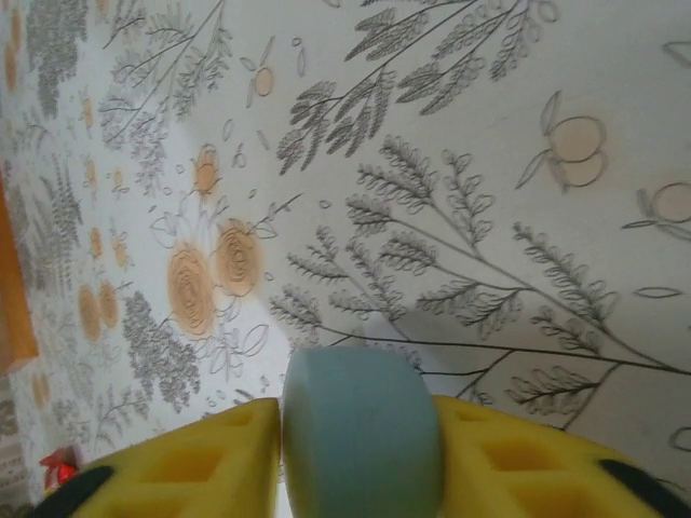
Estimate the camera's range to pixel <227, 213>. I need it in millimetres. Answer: Its depth is about 162mm.
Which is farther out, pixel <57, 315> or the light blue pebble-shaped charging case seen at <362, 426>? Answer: Pixel <57, 315> is further away.
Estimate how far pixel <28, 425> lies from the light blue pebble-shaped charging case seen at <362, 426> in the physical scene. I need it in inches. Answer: Around 22.2in, point to point.
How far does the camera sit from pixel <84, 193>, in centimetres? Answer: Pixel <84, 193> sits about 26.6cm away.
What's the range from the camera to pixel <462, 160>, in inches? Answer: Around 3.8in.
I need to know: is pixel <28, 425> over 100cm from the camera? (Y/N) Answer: N
